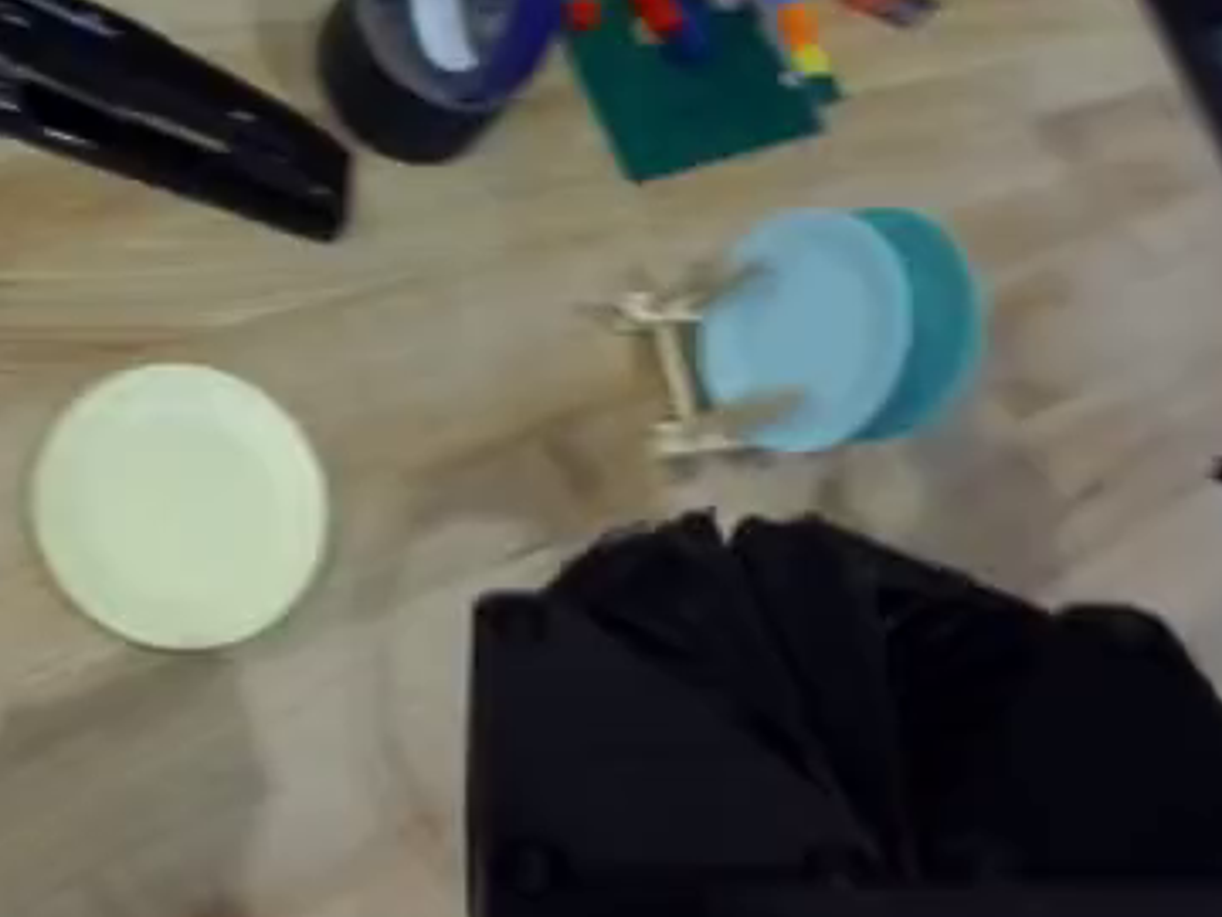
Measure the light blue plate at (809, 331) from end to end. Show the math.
Physical size ~ 11.2 cm
Opposite edges: (756, 443), (861, 223)
Apparent size = sqrt((861 - 756)**2 + (443 - 223)**2) = 244 px
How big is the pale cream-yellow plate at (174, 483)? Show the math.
Physical size ~ 11.6 cm
Opposite edges: (45, 439), (313, 573)
Apparent size = sqrt((313 - 45)**2 + (573 - 439)**2) = 300 px
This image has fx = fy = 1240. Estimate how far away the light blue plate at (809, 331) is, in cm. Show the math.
Depth = focal length * physical size / apparent size = 1240 * 11.2 / 244 = 56.9 cm
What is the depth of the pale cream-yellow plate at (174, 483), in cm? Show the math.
Depth = focal length * physical size / apparent size = 1240 * 11.6 / 300 = 47.9 cm
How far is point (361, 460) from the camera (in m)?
0.531
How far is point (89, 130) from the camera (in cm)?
51.2
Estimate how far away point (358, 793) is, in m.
0.484
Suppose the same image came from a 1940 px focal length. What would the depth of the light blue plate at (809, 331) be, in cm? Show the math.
Depth = focal length * physical size / apparent size = 1940 * 11.2 / 244 = 89.0 cm
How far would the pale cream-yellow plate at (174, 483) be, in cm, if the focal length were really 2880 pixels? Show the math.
Depth = focal length * physical size / apparent size = 2880 * 11.6 / 300 = 111.4 cm
